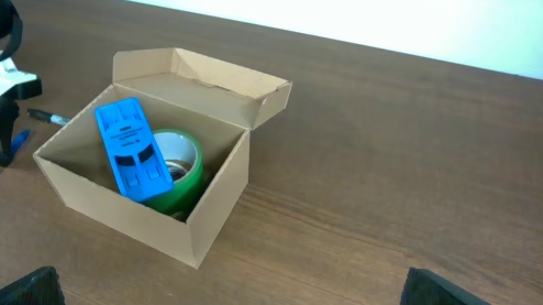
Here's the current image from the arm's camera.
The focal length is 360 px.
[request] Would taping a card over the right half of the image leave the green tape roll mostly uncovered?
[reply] Yes
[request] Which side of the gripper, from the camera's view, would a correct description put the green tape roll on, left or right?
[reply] Left
